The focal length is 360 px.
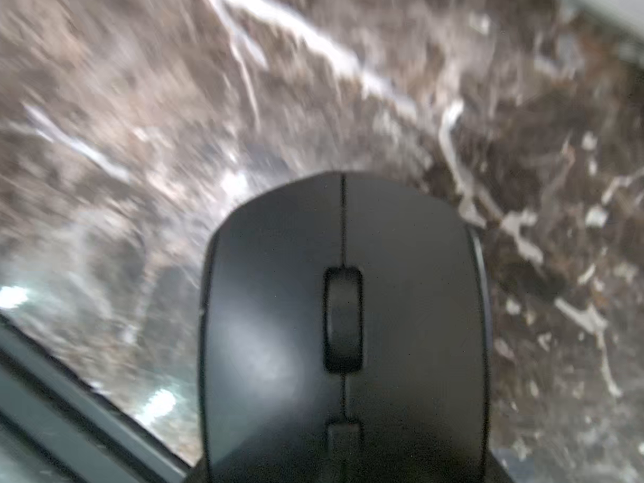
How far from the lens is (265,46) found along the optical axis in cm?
10.9

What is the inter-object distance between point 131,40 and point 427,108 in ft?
0.318

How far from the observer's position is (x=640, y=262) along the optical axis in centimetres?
8.7

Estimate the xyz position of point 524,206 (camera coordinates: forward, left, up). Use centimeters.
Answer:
(9.4, -5.5, 0.9)

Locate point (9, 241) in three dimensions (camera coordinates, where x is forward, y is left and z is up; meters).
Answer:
(0.152, 0.125, 0.000)

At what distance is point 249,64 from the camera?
0.111 meters

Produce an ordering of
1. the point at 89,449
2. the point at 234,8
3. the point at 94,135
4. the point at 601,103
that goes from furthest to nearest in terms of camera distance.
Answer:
1. the point at 89,449
2. the point at 94,135
3. the point at 234,8
4. the point at 601,103

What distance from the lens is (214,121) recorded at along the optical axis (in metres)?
0.117

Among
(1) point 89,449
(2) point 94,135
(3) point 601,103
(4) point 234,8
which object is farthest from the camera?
(1) point 89,449

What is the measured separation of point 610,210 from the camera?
0.287 ft

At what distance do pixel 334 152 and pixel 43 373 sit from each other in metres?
0.154

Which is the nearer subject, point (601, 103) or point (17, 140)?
point (601, 103)

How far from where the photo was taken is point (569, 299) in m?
0.093

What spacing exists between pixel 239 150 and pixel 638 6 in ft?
0.350

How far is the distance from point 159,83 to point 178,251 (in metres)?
0.051

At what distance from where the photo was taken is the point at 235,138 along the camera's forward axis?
116 millimetres

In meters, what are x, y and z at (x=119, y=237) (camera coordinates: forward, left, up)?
(0.136, 0.074, 0.001)

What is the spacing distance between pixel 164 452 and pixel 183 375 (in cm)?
3.5

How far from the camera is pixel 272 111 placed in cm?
11.1

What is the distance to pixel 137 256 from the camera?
0.134 m

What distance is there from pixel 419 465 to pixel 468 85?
85 millimetres
